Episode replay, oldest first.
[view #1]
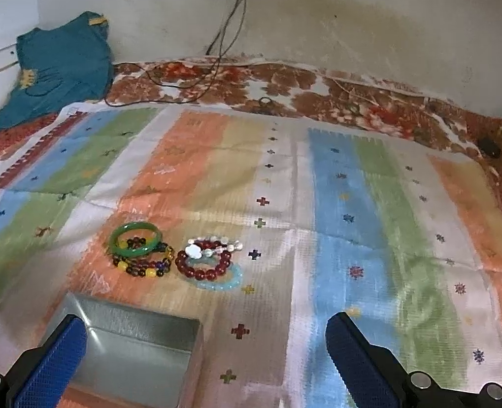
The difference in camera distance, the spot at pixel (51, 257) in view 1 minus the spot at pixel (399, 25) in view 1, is -0.456 m.
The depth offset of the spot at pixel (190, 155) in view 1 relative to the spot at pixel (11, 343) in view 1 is 0.351 m.
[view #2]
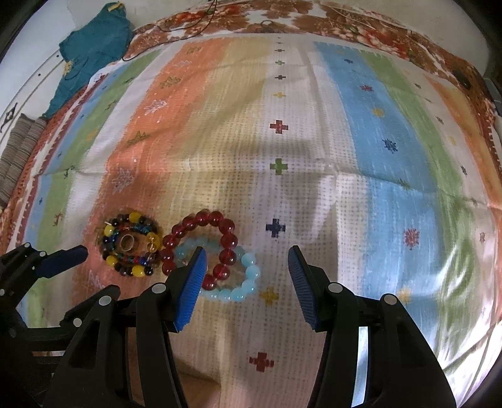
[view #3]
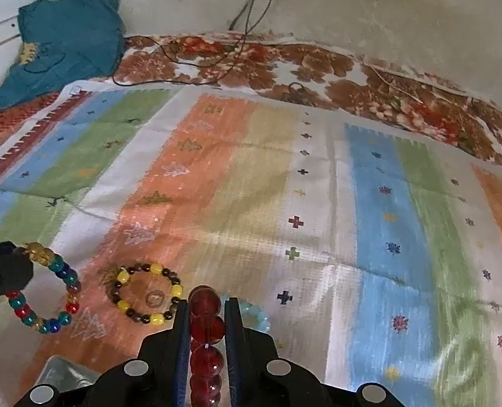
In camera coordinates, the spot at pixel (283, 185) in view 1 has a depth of 0.529 m.
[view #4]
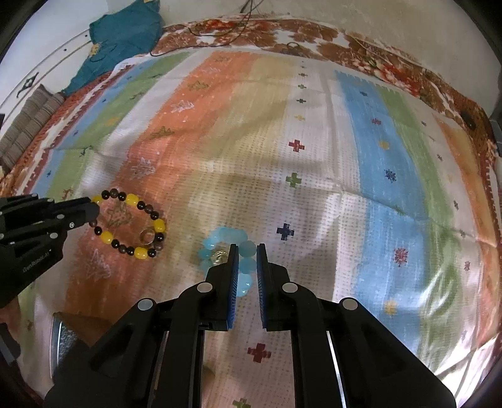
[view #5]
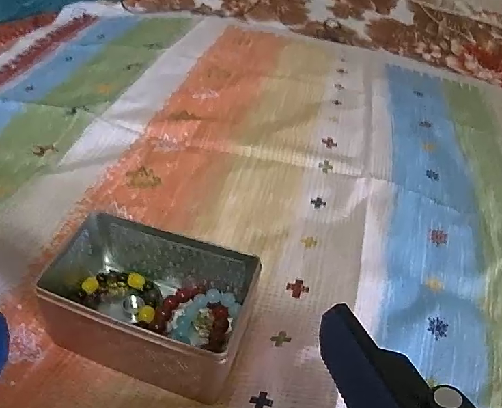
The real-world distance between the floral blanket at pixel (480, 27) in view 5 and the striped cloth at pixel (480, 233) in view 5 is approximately 0.700 m.
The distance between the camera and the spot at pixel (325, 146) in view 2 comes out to 0.184 m.
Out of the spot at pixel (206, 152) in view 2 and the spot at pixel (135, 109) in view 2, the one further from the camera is the spot at pixel (135, 109) in view 2.
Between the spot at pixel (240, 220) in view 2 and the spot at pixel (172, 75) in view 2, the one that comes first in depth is the spot at pixel (240, 220) in view 2.
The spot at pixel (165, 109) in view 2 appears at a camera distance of 0.241 m.
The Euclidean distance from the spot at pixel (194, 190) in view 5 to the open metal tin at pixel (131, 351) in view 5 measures 0.221 m.
